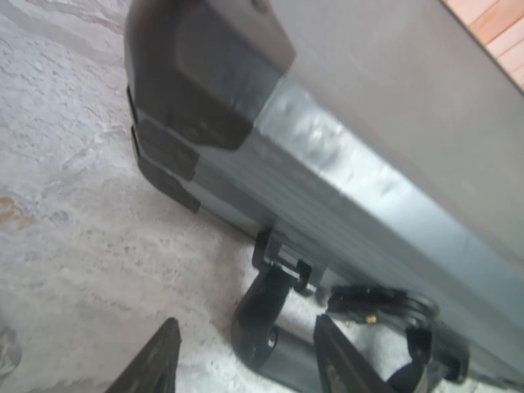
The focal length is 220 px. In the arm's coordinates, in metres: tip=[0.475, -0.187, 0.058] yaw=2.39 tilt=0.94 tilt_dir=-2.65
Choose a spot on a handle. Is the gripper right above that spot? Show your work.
Handle: pixel (259, 306)
Spot straight below the gripper: (231, 322)
Offset right in the picture ≈ 0.012 m
Offset up in the picture ≈ 0.007 m
Picture right, in the arm's axes = (cos(yaw), sin(yaw)) = (cos(2.39), sin(2.39)) = (-0.731, 0.683)
Picture up, in the arm's axes = (-sin(yaw), cos(yaw)) = (-0.683, -0.731)
Move = offset right × picture right + offset up × picture up = 0.012 × (-0.731, 0.683) + 0.007 × (-0.683, -0.731) = (-0.014, 0.003) m
Goal = tip + move = (0.475, -0.187) + (-0.014, 0.003) = (0.461, -0.184) m
Length of the move = √((-0.014)² + 0.003²) = 0.014 m
Lined up (within 0.02 m)? 0.014 < 0.02, so yes
